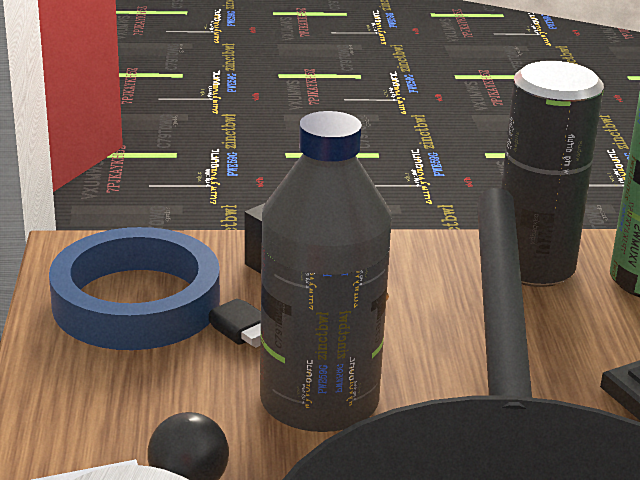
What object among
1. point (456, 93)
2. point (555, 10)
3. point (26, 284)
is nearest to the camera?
point (26, 284)

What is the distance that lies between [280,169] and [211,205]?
0.186 m

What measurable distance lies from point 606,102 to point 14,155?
1408 millimetres

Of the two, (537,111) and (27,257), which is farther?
(27,257)

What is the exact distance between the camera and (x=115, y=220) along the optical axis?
220.4 cm

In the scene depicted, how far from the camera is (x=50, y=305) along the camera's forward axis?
0.781 m

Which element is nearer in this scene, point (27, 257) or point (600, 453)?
point (600, 453)

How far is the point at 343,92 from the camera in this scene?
270.4cm

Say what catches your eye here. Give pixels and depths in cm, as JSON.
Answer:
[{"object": "plug", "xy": [237, 322], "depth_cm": 75.2}, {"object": "ball", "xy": [189, 447], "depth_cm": 61.6}]

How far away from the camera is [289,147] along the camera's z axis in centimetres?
247.0

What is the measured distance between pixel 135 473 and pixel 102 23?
1899 millimetres

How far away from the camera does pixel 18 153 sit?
5.706 feet

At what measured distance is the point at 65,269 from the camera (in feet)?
2.532

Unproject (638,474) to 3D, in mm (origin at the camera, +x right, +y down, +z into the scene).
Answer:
(153, 112, 622)

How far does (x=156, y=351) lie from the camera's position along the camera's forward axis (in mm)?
743

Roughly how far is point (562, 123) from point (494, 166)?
5.523 feet

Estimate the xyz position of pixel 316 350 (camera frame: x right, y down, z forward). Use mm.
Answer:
(-2, 56, 659)

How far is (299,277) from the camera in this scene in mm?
640
